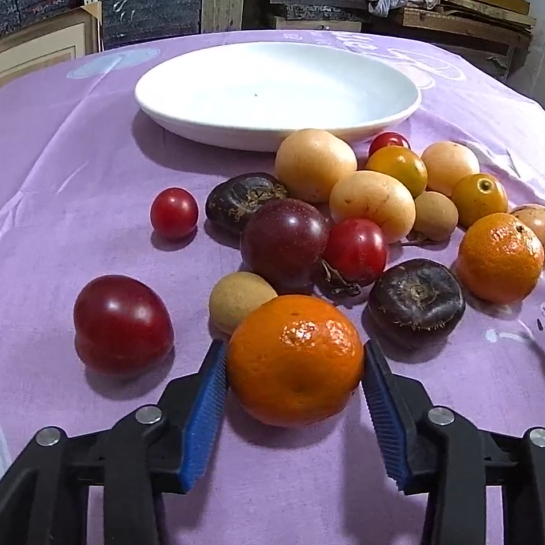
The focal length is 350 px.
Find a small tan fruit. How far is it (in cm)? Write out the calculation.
Pixel: (241, 300)
Edges: (209, 322), (260, 277)
Size in pixels = √((260 − 209)² + (322 − 277)²) = 68 px
True size ≈ 2.8 cm
Depth = focal length × true size ÷ size in pixels = 350 × 2.8 ÷ 68 = 14.4 cm
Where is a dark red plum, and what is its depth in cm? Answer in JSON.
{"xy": [122, 325], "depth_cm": 10.9}
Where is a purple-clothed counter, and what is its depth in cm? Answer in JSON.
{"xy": [9, 225], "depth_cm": 18.6}
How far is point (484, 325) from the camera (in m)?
0.158
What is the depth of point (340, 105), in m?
0.307
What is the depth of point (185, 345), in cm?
14.3
